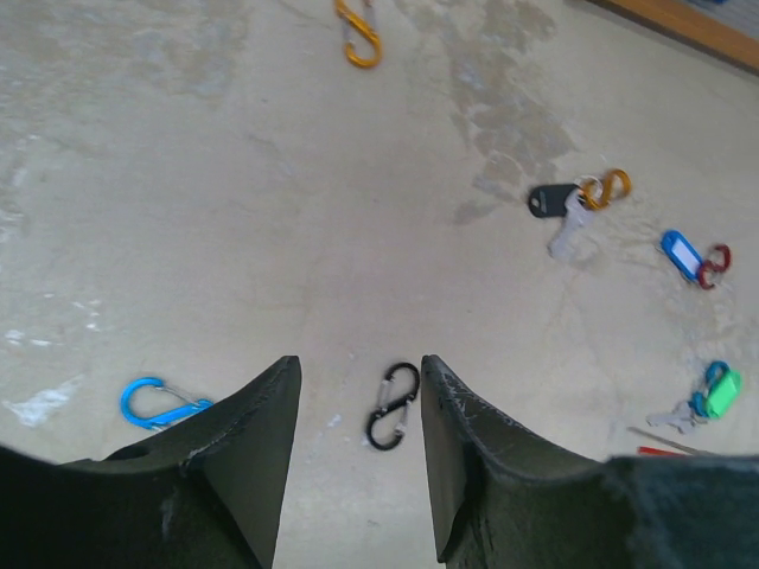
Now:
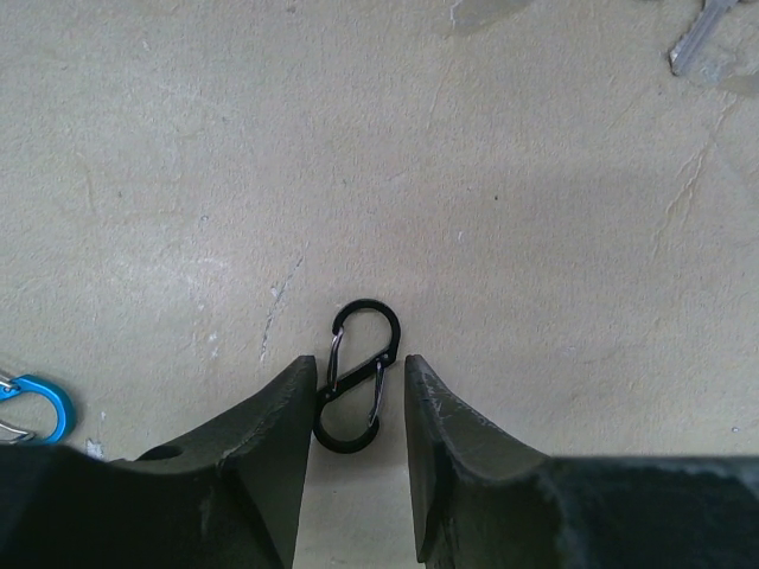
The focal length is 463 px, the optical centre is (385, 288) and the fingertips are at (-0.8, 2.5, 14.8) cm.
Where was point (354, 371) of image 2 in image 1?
[394, 402]
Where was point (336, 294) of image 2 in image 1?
[385, 358]
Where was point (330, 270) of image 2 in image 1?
[383, 345]
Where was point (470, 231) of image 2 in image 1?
[455, 328]
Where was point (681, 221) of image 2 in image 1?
[552, 330]
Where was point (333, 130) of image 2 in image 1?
[390, 268]
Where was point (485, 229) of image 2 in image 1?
[462, 327]
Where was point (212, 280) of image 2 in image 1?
[318, 347]
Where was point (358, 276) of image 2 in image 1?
[398, 349]
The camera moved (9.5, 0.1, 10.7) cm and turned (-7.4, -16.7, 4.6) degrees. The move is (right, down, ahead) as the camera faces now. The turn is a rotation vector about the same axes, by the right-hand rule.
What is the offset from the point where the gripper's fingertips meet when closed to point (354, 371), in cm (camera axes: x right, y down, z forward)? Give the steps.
In image 1: (394, 402)
Lens distortion: small
Corrected for the turn = (394, 402) rotated by (7.4, 16.7, -4.6) degrees = (539, 337)
Shift in x = 539 - 354 = 185 px
Pixels from centre = 539 - 385 = 154 px
Depth = (focal length · move right - pixels from centre · move ahead) / shift = (463 · 9.5 - 154 · 10.7) / 185 = (4398.5 - 1647.8) / 185 = 2750.7 / 185 = 14.9 cm
Right of the camera = (x - centre x) · depth / focal length = (354 - 385) · 14.9 / 463 = -1.0 cm
Down from the camera = (y - centre y) · depth / focal length = (371 - 288) · 14.9 / 463 = 2.7 cm
From the fingertips = (right, down, depth) - fingertips = (-1.0, 2.7, 14.9) - (-0.8, 2.5, 14.8) = (-0.2, 0.2, 0.1) cm
Between the fingers? yes
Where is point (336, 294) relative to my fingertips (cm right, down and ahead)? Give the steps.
In image 1: (385, 358)
Lens distortion: small
Corrected for the turn = (385, 358) rotated by (7.4, 16.7, -4.6) degrees = (527, 293)
Shift in x = 527 - 336 = 191 px
Pixels from centre = 527 - 385 = 142 px
Depth = (focal length · move right - pixels from centre · move ahead) / shift = (463 · 9.5 - 142 · 10.7) / 191 = (4398.5 - 1519.4) / 191 = 2879.1 / 191 = 15.1 cm
Right of the camera = (x - centre x) · depth / focal length = (336 - 385) · 15.1 / 463 = -1.6 cm
Down from the camera = (y - centre y) · depth / focal length = (294 - 288) · 15.1 / 463 = 0.2 cm
From the fingertips = (right, down, depth) - fingertips = (-1.6, 0.2, 15.1) - (-0.8, 2.5, 14.8) = (-0.8, -2.3, 0.3) cm
Between the fingers? no
